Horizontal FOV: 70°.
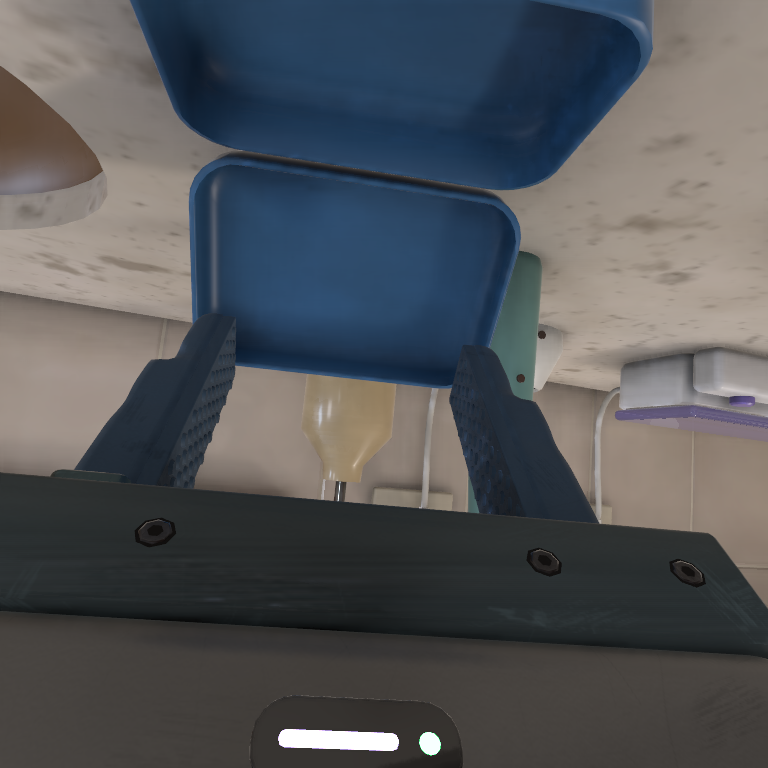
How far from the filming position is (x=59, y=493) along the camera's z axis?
0.232ft

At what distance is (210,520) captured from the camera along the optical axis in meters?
0.071

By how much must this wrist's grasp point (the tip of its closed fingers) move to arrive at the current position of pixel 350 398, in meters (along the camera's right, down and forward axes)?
(-0.012, 0.017, 0.214)

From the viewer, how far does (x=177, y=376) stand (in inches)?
4.77

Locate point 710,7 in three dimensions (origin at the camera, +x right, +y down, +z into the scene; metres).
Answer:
(0.070, -0.081, 0.117)

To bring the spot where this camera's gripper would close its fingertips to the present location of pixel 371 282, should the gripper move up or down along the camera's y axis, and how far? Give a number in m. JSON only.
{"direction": "up", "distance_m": 0.028}

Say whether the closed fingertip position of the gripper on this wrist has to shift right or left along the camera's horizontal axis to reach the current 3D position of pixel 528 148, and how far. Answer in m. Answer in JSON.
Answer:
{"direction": "right", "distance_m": 0.052}

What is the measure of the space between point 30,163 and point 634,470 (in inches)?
24.82

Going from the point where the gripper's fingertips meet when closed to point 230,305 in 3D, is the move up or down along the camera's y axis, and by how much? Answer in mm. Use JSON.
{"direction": "up", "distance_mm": 20}

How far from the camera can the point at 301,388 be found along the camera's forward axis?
0.510 meters

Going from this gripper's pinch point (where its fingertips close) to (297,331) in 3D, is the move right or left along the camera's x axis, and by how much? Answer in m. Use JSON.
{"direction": "left", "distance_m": 0.020}

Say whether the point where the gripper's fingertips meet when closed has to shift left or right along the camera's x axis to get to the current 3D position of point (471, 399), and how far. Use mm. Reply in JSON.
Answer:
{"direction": "right", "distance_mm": 34}

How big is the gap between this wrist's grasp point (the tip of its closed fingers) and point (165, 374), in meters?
0.057

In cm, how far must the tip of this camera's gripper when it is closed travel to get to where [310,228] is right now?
4.7

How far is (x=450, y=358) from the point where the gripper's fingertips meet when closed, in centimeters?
5.4

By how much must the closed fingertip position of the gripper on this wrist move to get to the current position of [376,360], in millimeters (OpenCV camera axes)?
(8, -1, 38)

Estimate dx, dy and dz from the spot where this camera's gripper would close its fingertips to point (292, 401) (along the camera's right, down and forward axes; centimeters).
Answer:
(-7.4, 2.3, 34.2)

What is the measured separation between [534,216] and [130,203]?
0.176 metres

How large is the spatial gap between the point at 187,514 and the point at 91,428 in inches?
17.01

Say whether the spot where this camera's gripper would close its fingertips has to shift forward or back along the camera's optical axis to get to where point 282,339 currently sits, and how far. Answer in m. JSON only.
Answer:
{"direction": "forward", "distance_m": 0.035}
